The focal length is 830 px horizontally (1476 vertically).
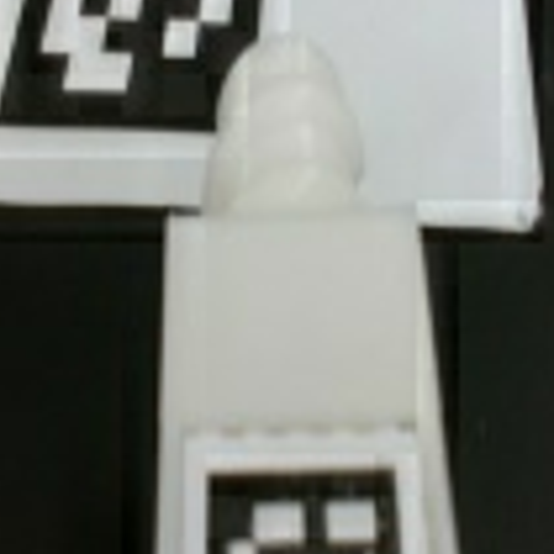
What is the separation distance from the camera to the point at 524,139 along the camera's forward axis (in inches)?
5.80

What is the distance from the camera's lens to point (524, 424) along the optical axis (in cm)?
12.5

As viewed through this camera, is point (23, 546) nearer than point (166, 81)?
Yes

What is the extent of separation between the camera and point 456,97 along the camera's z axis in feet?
0.50

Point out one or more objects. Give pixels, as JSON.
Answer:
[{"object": "tagged white chair leg", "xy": [303, 530]}]

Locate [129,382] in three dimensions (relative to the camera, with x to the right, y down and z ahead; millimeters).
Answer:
(-24, 9, 132)

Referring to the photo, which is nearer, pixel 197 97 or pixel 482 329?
pixel 482 329

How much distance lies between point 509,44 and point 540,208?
0.078ft

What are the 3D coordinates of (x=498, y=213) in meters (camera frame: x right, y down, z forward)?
(0.037, -0.006, 0.141)

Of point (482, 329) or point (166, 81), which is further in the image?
point (166, 81)

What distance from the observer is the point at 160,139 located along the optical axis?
0.498ft

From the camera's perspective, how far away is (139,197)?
5.77 inches

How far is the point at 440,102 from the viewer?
5.98 inches

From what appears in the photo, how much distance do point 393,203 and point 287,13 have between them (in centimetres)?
3.5

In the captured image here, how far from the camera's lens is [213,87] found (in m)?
0.16

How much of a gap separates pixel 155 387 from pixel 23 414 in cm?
2.1

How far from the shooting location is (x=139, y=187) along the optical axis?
0.15 metres

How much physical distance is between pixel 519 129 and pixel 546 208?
0.036 feet
